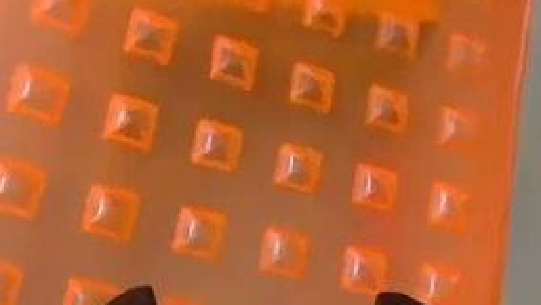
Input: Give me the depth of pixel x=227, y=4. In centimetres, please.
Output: Looks like 14.2 cm.
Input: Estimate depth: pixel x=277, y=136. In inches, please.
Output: 5.5 in or so.
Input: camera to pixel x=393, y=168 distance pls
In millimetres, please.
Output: I'd estimate 150 mm.
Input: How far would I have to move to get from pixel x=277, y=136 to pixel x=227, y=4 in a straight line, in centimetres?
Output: They're about 3.1 cm apart.
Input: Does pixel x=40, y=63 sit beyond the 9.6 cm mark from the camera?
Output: yes
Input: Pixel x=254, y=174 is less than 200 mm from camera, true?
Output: yes
